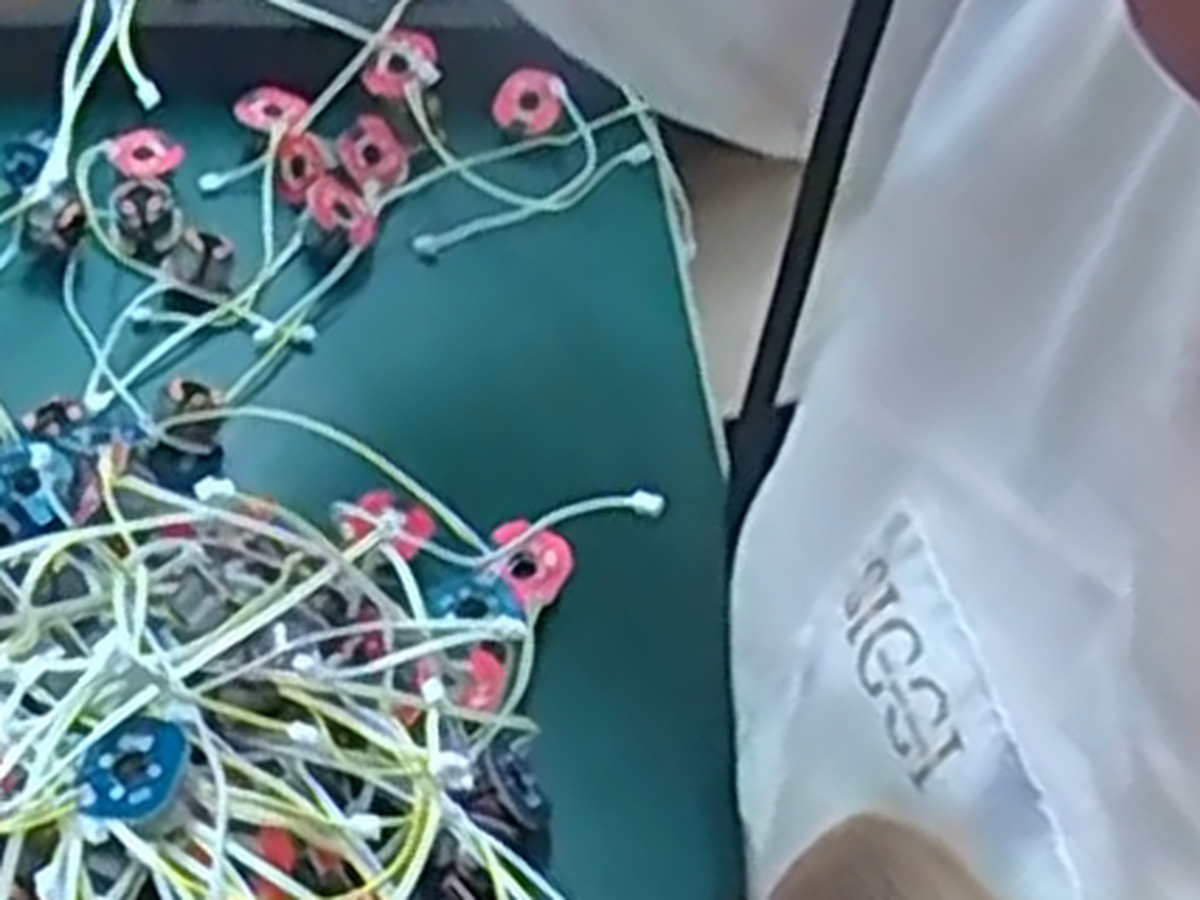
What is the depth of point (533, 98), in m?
0.51
